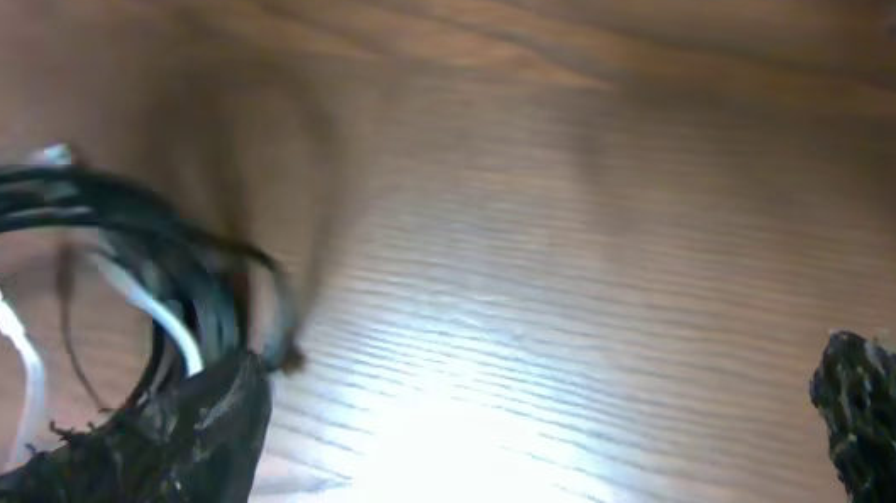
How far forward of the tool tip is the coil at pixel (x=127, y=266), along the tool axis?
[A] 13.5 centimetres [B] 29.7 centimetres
[A]
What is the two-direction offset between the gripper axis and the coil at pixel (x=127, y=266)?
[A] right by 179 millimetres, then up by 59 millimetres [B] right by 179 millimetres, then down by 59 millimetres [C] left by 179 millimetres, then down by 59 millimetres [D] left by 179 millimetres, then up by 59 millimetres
[C]
